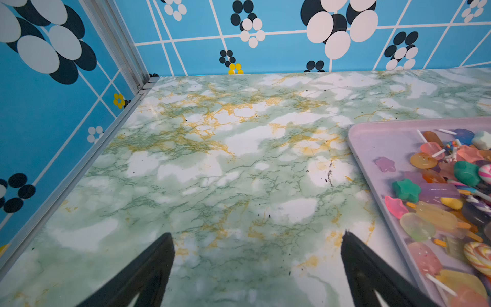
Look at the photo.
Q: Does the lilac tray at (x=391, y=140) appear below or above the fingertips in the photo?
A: above
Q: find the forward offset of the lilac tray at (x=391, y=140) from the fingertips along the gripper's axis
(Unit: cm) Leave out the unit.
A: 15.8
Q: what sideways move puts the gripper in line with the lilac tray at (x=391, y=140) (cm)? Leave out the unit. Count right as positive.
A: 19.5
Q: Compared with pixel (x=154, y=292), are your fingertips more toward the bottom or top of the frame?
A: top
